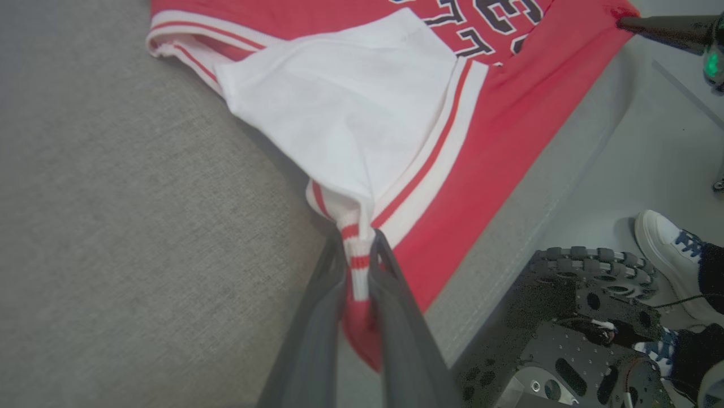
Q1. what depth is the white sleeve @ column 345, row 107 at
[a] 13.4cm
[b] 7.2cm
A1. a

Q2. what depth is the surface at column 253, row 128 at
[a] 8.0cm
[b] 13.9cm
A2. b

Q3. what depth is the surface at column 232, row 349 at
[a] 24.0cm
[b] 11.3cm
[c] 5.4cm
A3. b

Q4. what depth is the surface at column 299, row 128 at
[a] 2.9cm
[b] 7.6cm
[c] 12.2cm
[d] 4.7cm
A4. c

